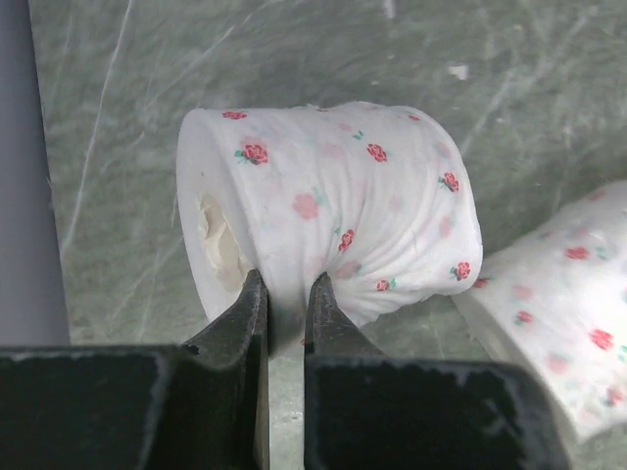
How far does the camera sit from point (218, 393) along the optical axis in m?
0.041

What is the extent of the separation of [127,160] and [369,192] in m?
0.226

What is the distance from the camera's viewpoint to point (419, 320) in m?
0.283

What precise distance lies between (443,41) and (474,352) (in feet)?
0.762

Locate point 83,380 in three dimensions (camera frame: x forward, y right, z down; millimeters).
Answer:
(31, -19, 12)

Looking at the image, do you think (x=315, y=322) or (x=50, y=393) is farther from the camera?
(x=315, y=322)

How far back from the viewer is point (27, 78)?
303 millimetres

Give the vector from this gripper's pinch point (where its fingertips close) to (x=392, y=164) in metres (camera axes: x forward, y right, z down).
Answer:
(0.005, 0.031, -0.048)

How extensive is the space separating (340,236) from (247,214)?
34 millimetres

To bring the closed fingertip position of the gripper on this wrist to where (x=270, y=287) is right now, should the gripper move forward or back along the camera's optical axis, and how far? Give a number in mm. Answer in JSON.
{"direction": "back", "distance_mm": 28}

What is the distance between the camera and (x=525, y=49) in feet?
0.919

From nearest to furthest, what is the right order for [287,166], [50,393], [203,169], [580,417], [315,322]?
[50,393]
[315,322]
[287,166]
[203,169]
[580,417]

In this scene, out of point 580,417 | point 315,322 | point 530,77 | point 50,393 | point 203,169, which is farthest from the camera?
point 530,77

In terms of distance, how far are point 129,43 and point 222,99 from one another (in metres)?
0.086

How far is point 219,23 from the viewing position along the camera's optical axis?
29.1 centimetres

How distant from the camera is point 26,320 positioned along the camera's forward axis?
0.929 feet

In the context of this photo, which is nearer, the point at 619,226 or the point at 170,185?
the point at 619,226

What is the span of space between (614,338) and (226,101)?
0.279 meters

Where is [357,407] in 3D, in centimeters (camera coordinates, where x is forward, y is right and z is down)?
(3.0, 0.4, 1.4)

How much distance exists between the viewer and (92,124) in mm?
295

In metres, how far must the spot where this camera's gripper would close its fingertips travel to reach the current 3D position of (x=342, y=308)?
0.015

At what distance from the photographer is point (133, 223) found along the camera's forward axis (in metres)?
0.294

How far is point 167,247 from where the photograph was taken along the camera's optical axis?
292 mm

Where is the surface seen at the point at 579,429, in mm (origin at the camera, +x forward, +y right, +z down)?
(186, 131, 94)

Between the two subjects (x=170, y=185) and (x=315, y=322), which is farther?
(x=170, y=185)

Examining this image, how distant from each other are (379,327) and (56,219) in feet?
0.862

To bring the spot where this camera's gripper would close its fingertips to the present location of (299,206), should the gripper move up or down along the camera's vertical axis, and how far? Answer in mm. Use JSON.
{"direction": "up", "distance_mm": 29}
